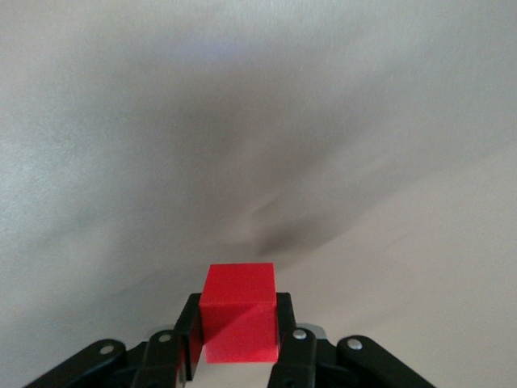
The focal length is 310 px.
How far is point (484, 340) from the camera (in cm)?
26.8
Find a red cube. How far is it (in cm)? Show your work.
Location: (238, 311)
Edge pixels: (236, 263), (240, 362)
Size in pixels = √((240 - 236)² + (362 - 263)²) = 99 px
Physical size ≈ 4.7 cm
Depth = focal length · physical size / size in pixels = 310 · 4.7 / 99 = 14.7 cm
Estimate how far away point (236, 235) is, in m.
0.20
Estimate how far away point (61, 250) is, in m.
0.20
